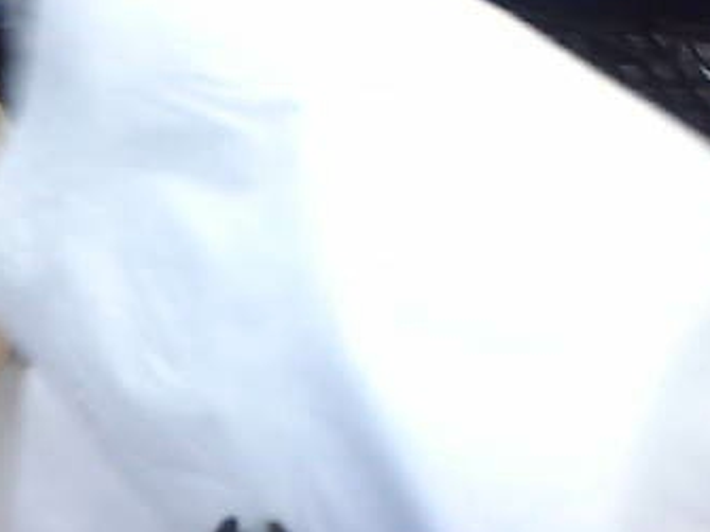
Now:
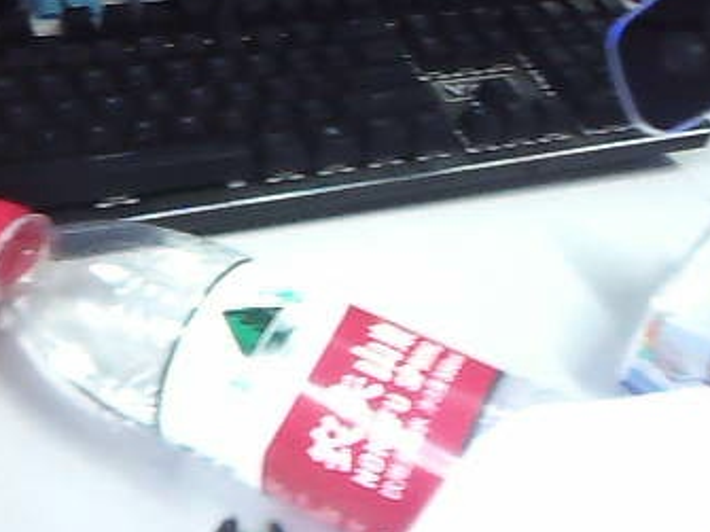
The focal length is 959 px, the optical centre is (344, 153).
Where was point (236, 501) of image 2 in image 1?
out of view
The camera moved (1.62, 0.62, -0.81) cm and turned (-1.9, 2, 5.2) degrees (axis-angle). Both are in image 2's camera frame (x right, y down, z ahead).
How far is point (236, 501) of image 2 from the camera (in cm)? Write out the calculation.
Same point in image 1: out of view, so can't triangulate
Depth ≈ 30.9 cm
